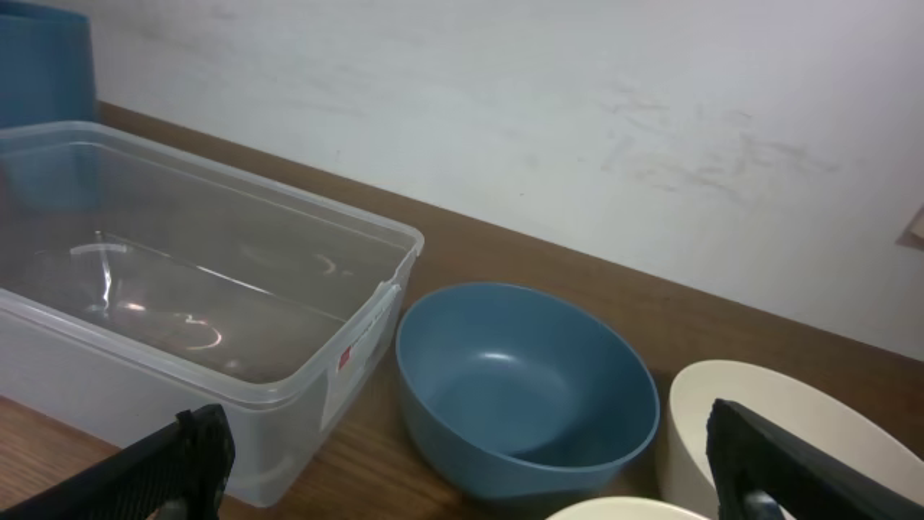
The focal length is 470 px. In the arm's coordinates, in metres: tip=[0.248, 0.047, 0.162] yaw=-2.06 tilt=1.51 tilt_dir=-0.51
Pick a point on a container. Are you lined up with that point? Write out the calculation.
Container: pixel (199, 291)
Where the gripper would land if lowered straight down: below the image
Gap right in the image ≈ -0.182 m
Gap up in the image ≈ 0.259 m
Image right, in the arm's axes = (cos(yaw), sin(yaw)) = (cos(-2.06), sin(-2.06)) = (-0.470, -0.883)
Image up, in the arm's axes = (-sin(yaw), cos(yaw)) = (0.883, -0.470)
Move = gap right × image right + gap up × image up = -0.182 × (-0.470, -0.883) + 0.259 × (0.883, -0.470) = (0.314, 0.039) m
New position = tip + move = (0.248, 0.047) + (0.314, 0.039) = (0.562, 0.086) m
Distance to move = √(0.314² + 0.039²) = 0.316 m
Lined up (within 0.02 m)? 0.316 ≥ 0.02, so no
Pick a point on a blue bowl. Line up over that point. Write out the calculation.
Blue bowl: pixel (530, 395)
Where the gripper would land if lowered straight down: below the image
Gap right in the image ≈ 0.092 m
Gap up in the image ≈ 0.199 m
Image right, in the arm's axes = (cos(yaw), sin(yaw)) = (cos(-2.06), sin(-2.06)) = (-0.470, -0.883)
Image up, in the arm's axes = (-sin(yaw), cos(yaw)) = (0.883, -0.470)
Move = gap right × image right + gap up × image up = 0.092 × (-0.470, -0.883) + 0.199 × (0.883, -0.470) = (0.132, -0.175) m
New position = tip + move = (0.248, 0.047) + (0.132, -0.175) = (0.380, -0.128) m
Distance to move = √(0.132² + (-0.175)²) = 0.219 m
Lined up before the move (within 0.02 m)? 0.219 ≥ 0.02, so no
